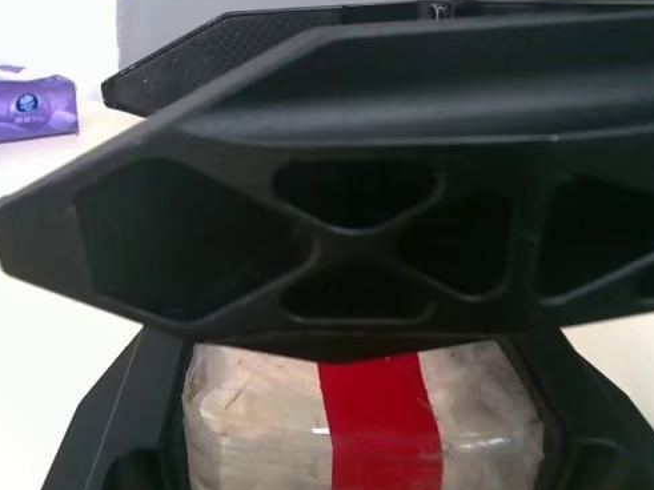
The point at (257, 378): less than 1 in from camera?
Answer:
Nope
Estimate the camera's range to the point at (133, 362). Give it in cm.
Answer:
6.8 cm
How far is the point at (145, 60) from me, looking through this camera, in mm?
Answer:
98 mm
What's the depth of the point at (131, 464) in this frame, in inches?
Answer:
2.2 in
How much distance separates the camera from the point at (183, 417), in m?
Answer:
0.063 m
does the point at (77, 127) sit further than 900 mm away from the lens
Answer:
Nope
